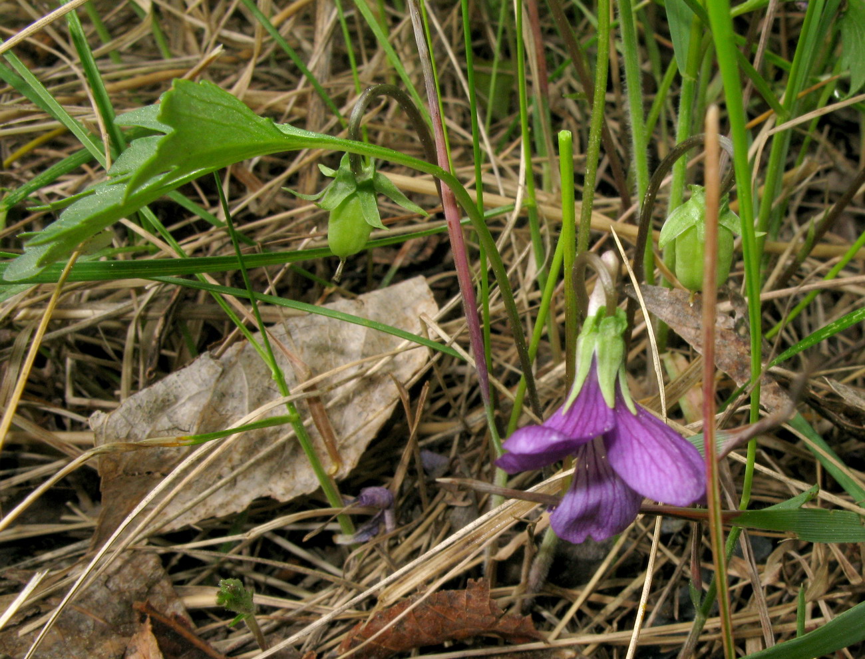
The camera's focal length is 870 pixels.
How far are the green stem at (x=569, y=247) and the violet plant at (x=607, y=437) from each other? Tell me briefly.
I get 0.8 inches.
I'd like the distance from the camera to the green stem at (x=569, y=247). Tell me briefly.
Around 3.1 inches.
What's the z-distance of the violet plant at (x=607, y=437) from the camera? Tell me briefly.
It's about 2.7 inches away.
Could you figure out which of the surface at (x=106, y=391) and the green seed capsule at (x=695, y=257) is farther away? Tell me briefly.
My answer is the surface at (x=106, y=391).
